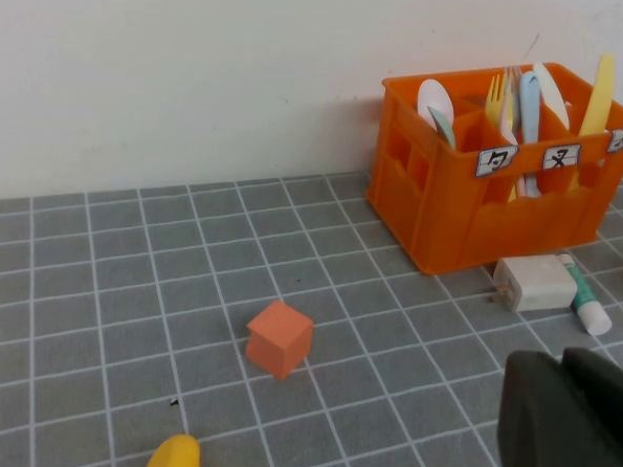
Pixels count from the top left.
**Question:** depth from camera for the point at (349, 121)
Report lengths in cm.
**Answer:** 68.3

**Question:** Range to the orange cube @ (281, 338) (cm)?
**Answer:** 46.6

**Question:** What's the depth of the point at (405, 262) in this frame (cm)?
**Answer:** 60.5

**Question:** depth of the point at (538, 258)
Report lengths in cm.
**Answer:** 58.6

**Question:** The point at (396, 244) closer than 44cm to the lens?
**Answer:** No.

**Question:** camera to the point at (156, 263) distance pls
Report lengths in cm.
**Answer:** 57.1

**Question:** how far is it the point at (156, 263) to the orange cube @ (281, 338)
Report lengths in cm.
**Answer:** 16.5

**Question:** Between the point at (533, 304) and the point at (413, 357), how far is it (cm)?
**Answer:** 12.9

